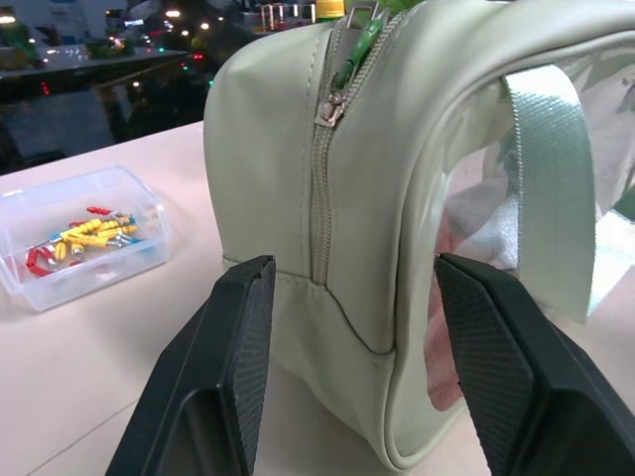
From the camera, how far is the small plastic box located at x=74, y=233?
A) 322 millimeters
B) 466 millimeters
A

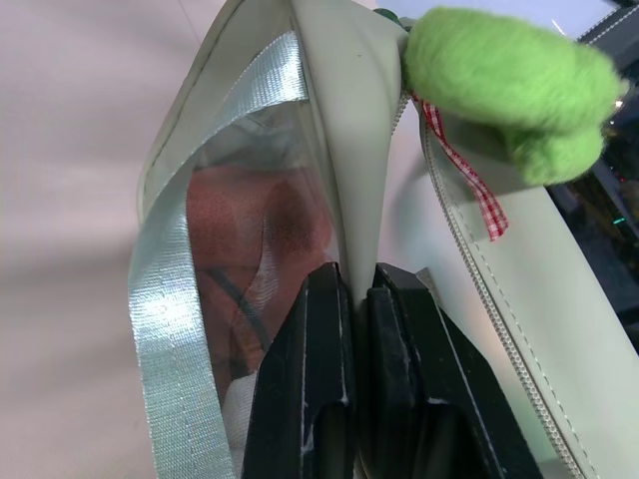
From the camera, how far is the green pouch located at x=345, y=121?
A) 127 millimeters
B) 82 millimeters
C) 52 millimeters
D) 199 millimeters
B

